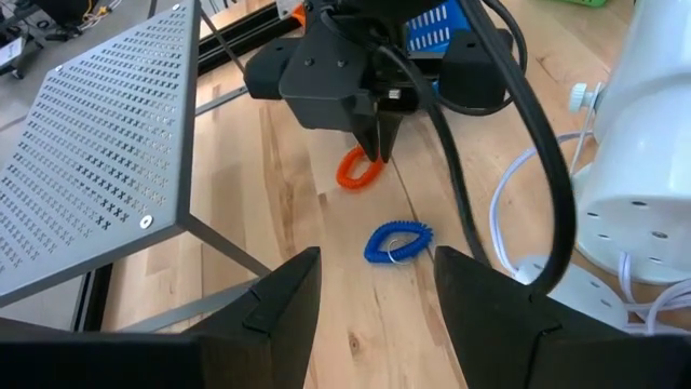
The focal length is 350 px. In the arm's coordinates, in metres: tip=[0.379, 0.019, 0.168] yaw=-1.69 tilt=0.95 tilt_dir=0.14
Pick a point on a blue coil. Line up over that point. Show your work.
Blue coil: at (394, 227)
Going straight down, the gripper lands at: (447, 349)
Error right in the picture ~ -0.031 m
Error up in the picture ~ 0.102 m
Picture right, in the arm's axes = (cos(yaw), sin(yaw)) = (cos(-1.69), sin(-1.69)) = (-0.119, -0.993)
Picture up, in the arm's axes = (-sin(yaw), cos(yaw)) = (0.993, -0.119)
Move = error right * picture right + error up * picture up = -0.031 * (-0.119, -0.993) + 0.102 * (0.993, -0.119) = (0.105, 0.019) m
Target = tip + move = (0.379, 0.019) + (0.105, 0.019) = (0.484, 0.038) m
Distance to move = sqrt(0.105**2 + 0.019**2) = 0.107 m
Already lined up (within 0.02 m)? 0.107 >= 0.02, so no
